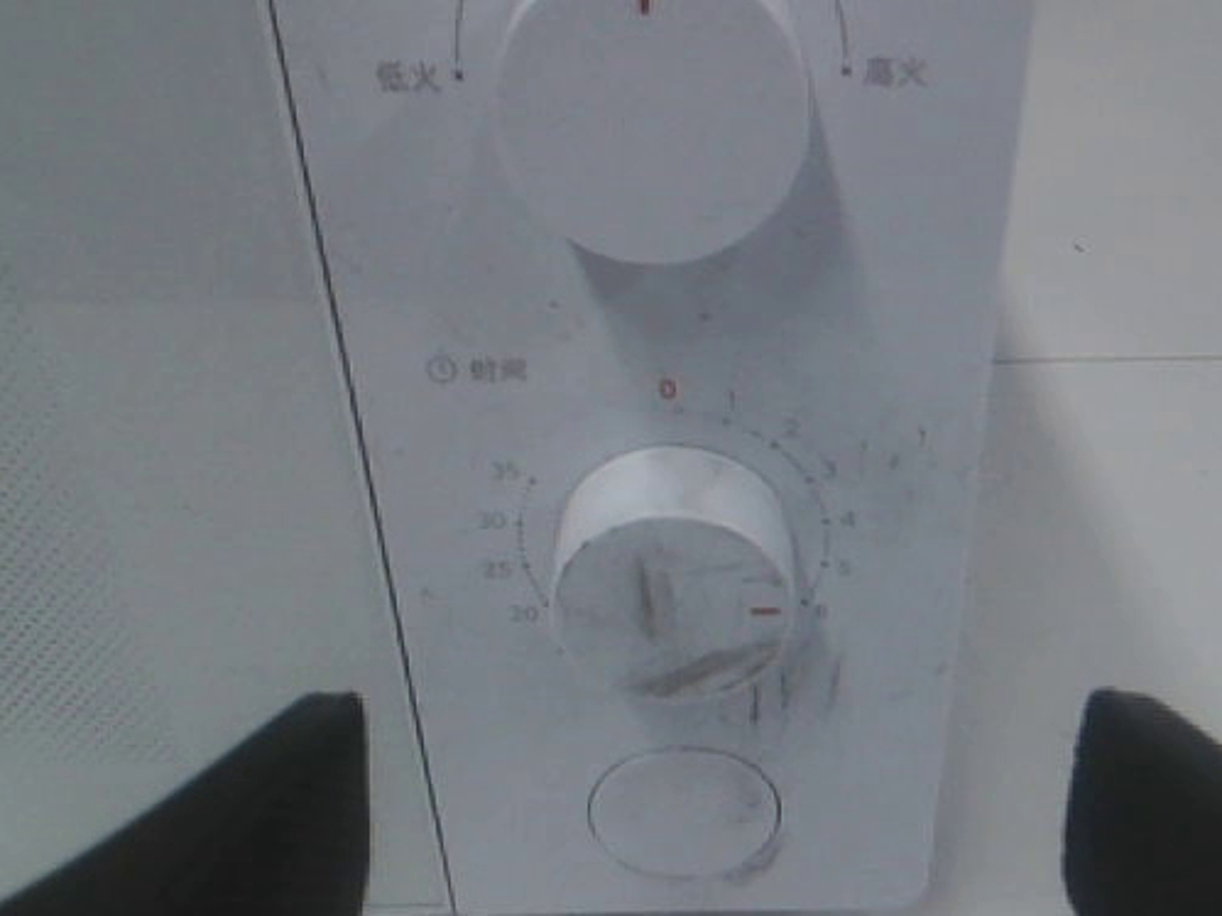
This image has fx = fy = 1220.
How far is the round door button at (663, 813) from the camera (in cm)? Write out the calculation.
True size ≈ 3.5 cm
Edge pixels: (588, 813), (777, 813)
Size in pixels = 777 - 588 = 189 px
Distance from the camera = focal length * true size / size in pixels = 1220 * 3.5 / 189 = 22.6 cm
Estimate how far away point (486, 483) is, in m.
0.187
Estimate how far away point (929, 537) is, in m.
0.194
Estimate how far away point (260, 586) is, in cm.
19.9
